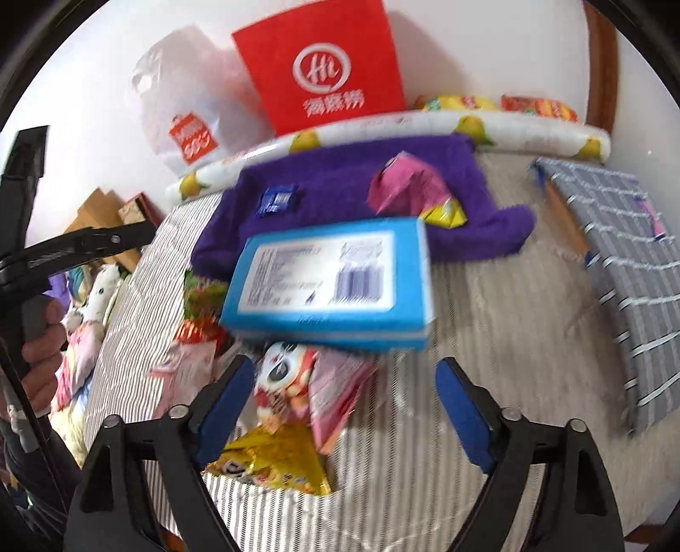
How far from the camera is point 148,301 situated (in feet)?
1.043

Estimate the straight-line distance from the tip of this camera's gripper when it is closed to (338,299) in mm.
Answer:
49

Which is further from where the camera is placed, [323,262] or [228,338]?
[228,338]

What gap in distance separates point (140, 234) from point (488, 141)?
43.2cm

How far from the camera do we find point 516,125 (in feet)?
0.888

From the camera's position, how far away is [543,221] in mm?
232

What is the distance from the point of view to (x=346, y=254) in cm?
18.5

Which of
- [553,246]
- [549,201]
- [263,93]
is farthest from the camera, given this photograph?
[263,93]

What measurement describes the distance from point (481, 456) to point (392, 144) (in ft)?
1.213

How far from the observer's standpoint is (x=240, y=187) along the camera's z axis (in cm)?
35.2

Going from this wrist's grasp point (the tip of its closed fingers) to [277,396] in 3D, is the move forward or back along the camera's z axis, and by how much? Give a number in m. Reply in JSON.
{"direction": "forward", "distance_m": 0.019}

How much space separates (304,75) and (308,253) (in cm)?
31.2

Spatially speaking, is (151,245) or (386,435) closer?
(386,435)

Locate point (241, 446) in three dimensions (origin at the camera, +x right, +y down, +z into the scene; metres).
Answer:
(-0.066, 0.101, 0.136)

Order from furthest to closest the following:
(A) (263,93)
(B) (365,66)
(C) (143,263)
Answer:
(C) (143,263), (A) (263,93), (B) (365,66)

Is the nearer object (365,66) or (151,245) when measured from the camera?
(365,66)

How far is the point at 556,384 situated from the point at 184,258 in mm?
480

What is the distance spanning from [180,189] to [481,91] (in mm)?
627

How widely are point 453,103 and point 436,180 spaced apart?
0.259m

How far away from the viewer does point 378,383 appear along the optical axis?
187 mm

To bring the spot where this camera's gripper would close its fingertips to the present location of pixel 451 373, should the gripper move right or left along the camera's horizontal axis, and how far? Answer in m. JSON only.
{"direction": "right", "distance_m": 0.041}

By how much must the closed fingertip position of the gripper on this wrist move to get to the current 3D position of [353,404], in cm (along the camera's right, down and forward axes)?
(0.4, 3.7, 2.6)

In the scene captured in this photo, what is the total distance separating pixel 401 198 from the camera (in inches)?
8.87

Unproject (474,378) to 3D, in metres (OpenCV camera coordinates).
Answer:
(0.097, 0.067, 0.171)

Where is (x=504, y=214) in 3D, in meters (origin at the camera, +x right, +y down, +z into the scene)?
(0.139, -0.065, 0.193)

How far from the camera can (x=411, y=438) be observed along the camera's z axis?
0.158 m

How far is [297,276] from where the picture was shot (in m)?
0.186
